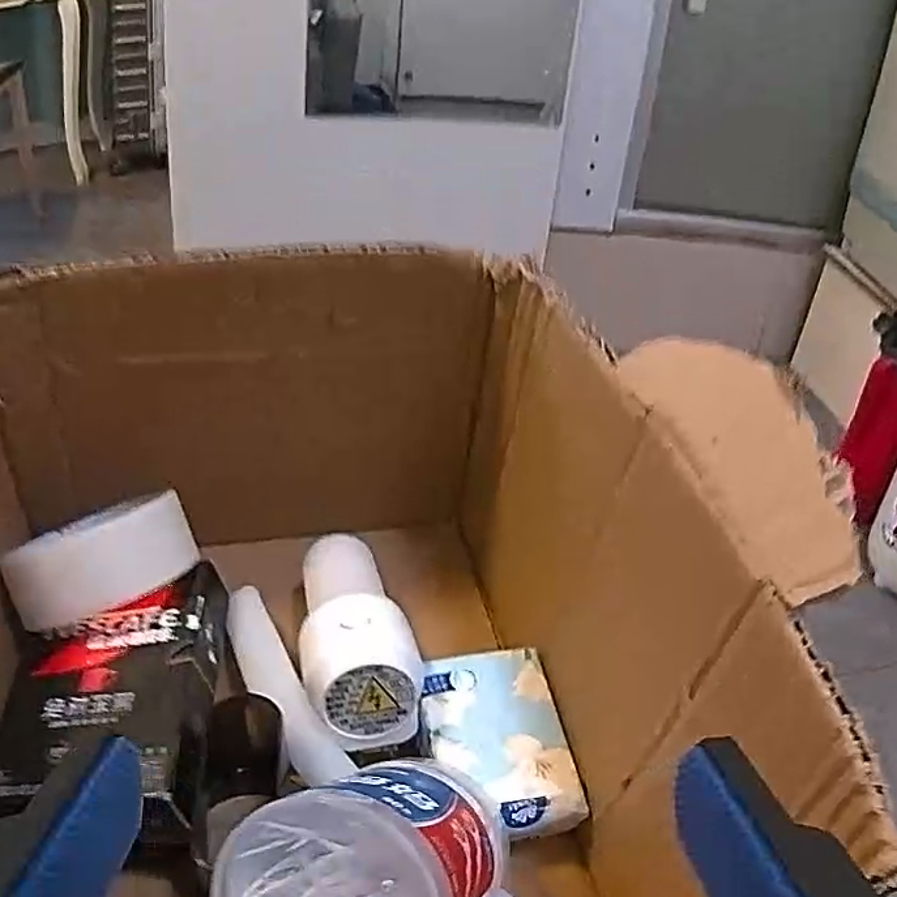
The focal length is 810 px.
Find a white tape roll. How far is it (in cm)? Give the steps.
Position in the image: (110, 558)
Edges: (81, 518), (119, 605)
Size in the image = √((119 − 81)² + (605 − 518)²) = 95 px
True size ≈ 3.6 cm
Depth = focal length × true size / size in the image = 810 × 3.6 / 95 = 30.7 cm
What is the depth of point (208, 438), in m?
0.341
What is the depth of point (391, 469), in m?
0.372
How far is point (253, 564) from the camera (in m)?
0.372
